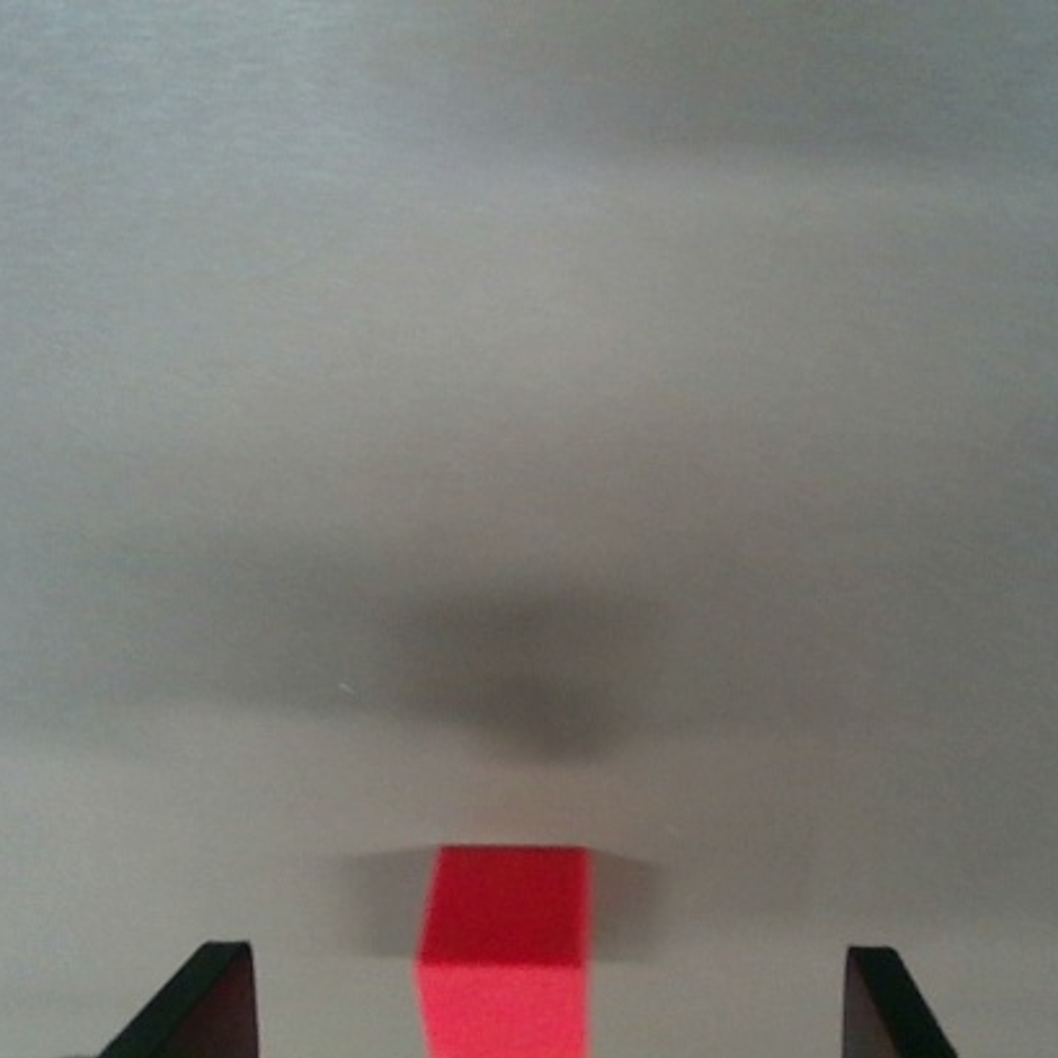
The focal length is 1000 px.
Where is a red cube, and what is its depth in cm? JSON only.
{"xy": [509, 961], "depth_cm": 19.9}
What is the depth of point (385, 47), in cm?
14.0
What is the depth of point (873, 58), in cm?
14.0
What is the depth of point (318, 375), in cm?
16.7
